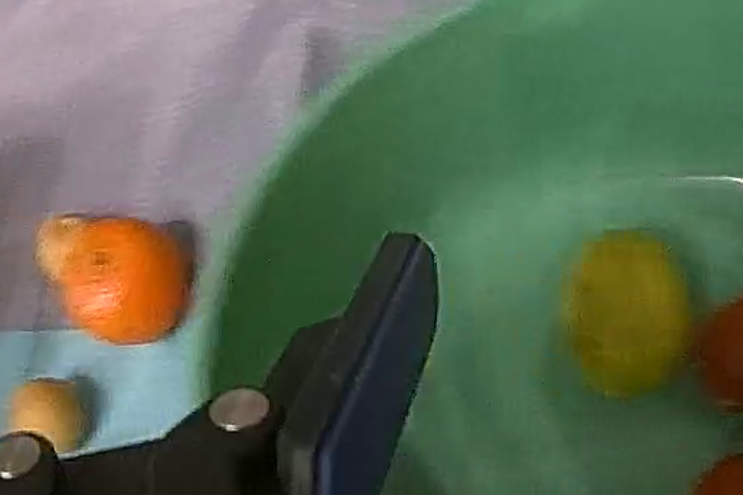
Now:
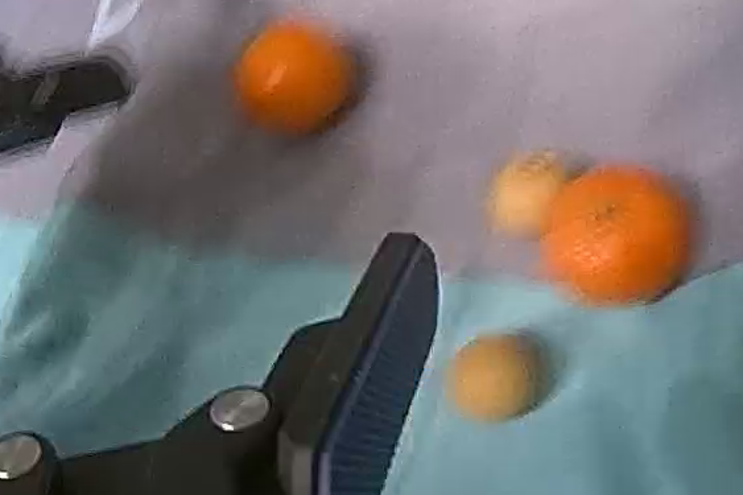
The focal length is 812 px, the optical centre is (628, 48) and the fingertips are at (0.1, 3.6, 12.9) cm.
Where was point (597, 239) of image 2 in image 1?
[94, 285]
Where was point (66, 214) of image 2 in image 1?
out of view
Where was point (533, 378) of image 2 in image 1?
[82, 416]
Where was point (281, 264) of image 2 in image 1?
out of view
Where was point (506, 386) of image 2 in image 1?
[58, 426]
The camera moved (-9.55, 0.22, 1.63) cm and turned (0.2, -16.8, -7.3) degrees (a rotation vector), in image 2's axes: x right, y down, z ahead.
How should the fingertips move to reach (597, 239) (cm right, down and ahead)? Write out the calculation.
In image 1: (94, 285)
Lens distortion: too large to triangulate
Estimated depth ~ 22.1 cm
Right of the camera = (x - centre x) * depth / focal length = (597 - 628) * 22.1 / 812 = -0.8 cm
Down from the camera = (y - centre y) * depth / focal length = (239 - 48) * 22.1 / 812 = 5.2 cm
From the fingertips = (right, down, depth) - fingertips = (-0.8, 5.2, 22.1) - (0.1, 3.6, 12.9) = (-0.9, 1.6, 9.2) cm
Between the fingers? no
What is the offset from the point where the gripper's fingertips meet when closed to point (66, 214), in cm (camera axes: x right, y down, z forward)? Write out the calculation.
In image 1: out of view, so can't triangulate
Estimated depth ~ 26.2 cm
Right of the camera ~ -22.4 cm
Down from the camera ~ 6.6 cm
From the fingertips = (right, down, depth) - fingertips = (-22.4, 6.6, 26.2) - (0.1, 3.6, 12.9) = (-22.5, 3.0, 13.3) cm
Between the fingers? no
